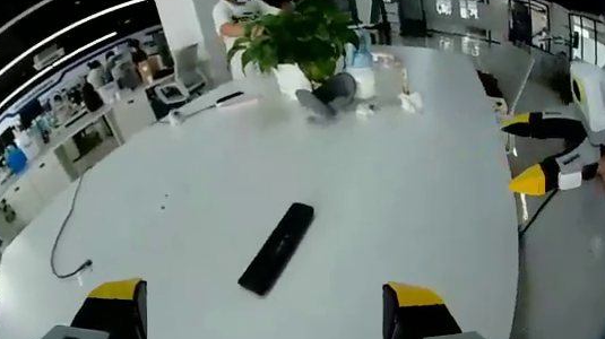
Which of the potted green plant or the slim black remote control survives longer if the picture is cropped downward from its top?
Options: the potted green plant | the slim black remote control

the slim black remote control

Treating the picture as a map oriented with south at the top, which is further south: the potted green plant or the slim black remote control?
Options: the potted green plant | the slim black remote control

the potted green plant

